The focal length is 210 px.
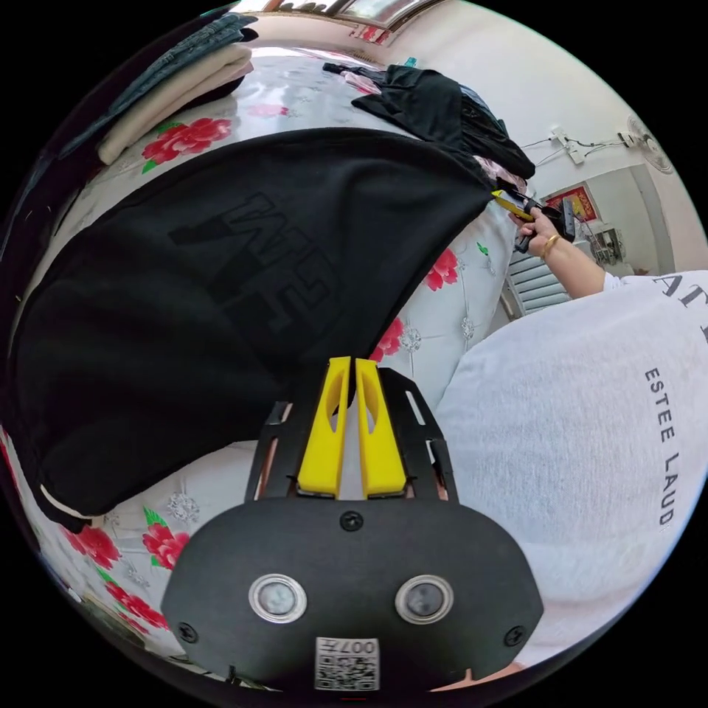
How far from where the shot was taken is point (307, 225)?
8.01 inches

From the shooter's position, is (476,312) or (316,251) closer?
(316,251)

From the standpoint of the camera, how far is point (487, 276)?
1.244 ft

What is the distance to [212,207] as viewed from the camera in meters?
0.159

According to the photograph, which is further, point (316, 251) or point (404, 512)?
point (316, 251)

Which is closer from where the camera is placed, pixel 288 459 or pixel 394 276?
pixel 288 459

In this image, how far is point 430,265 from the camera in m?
0.283

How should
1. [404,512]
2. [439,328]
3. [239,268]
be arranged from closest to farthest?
[404,512] → [239,268] → [439,328]

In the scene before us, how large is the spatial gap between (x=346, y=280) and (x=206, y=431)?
0.211 meters

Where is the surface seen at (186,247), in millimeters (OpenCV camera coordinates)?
(-166, -111, 147)

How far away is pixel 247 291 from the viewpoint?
0.575ft

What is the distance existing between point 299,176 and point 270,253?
0.133m

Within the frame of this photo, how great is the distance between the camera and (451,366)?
0.959 ft

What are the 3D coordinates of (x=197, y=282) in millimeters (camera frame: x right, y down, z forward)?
(-148, -73, 154)

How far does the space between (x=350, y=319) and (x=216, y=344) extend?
13.5 centimetres

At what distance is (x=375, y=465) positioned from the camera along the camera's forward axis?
6.7 centimetres

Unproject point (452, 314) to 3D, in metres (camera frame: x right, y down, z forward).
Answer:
(0.156, -0.072, 0.307)

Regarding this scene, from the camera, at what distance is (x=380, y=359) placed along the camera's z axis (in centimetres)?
24.6

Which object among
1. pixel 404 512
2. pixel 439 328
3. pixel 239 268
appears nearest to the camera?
pixel 404 512

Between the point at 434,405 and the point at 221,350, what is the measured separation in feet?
0.859

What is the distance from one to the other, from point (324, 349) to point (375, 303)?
0.081m

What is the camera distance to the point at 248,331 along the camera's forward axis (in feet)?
0.568

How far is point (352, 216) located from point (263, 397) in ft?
0.787
